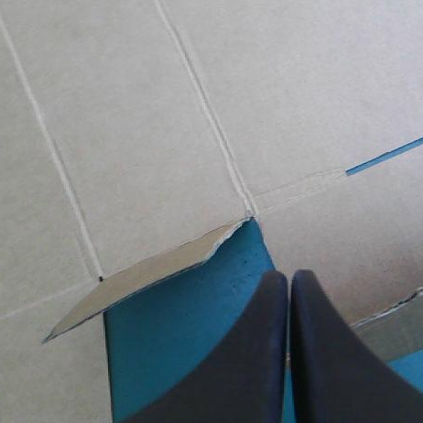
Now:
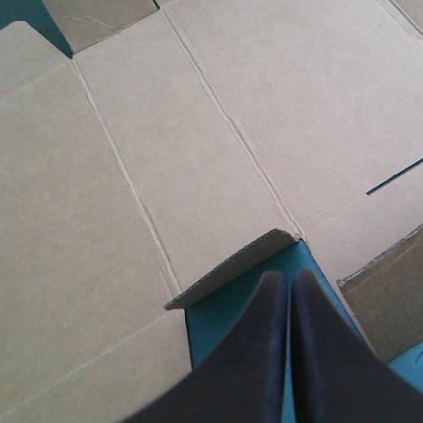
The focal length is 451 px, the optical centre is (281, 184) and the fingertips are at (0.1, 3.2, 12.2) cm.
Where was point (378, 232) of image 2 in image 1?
[352, 226]
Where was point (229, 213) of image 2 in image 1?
[164, 169]
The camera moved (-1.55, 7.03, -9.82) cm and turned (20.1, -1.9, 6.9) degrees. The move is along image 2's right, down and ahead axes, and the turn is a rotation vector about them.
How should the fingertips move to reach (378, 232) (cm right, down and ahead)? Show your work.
In image 1: (352, 226)
Lens distortion: small
Without the rotation = (352, 226) rotated by (-20.1, 1.9, -6.9) degrees = (391, 387)
Parallax in y = 387 - 232 = 155 px
Pixels from centre = 387 - 184 = 203 px
Depth = (focal length × move down - pixels from centre × move ahead) / parallax = (451 × 7.03 - 203 × (-9.82)) / 155 = (3170.53 - (-1993.46)) / 155 = 5163.99 / 155 = 33.3 cm
Right of the camera = (x - centre x) × depth / focal length = (378 - 281) × 33.3 / 451 = 7.2 cm
Down from the camera = (y - centre y) × depth / focal length = (232 - 184) × 33.3 / 451 = 3.5 cm
Offset = (right, down, depth) - fingertips = (7.2, 3.5, 33.3) - (0.1, 3.2, 12.2) = (7.1, 0.3, 21.1) cm
Is that point where the fingertips would close? no
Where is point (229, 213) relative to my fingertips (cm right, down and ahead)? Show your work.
In image 1: (164, 169)
Lens distortion: small
Without the rotation = (164, 169) rotated by (-20.1, 1.9, -6.9) degrees = (183, 346)
Parallax in y = 346 - 213 = 133 px
Pixels from centre = 346 - 184 = 162 px
Depth = (focal length × move down - pixels from centre × move ahead) / parallax = (451 × 7.03 - 162 × (-9.82)) / 133 = (3170.53 - (-1590.84)) / 133 = 4761.37 / 133 = 35.8 cm
Right of the camera = (x - centre x) × depth / focal length = (229 - 281) × 35.8 / 451 = -4.1 cm
Down from the camera = (y - centre y) × depth / focal length = (213 - 184) × 35.8 / 451 = 2.3 cm
Offset = (right, down, depth) - fingertips = (-4.1, 2.3, 35.8) - (0.1, 3.2, 12.2) = (-4.2, -0.9, 23.6) cm
Is that point where the fingertips would close? no
